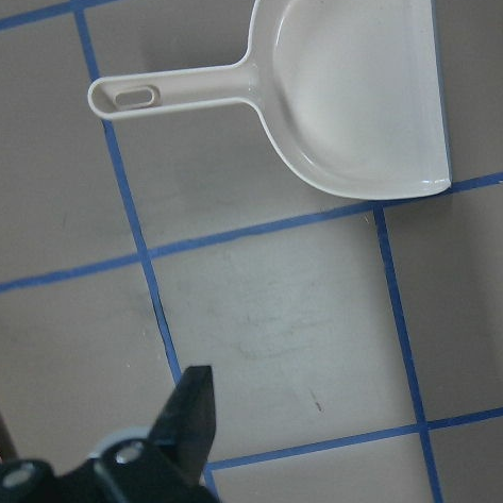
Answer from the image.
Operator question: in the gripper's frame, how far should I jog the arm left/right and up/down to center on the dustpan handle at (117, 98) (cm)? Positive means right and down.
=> (-18.2, -10.5)
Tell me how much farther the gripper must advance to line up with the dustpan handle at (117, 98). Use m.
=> 0.258
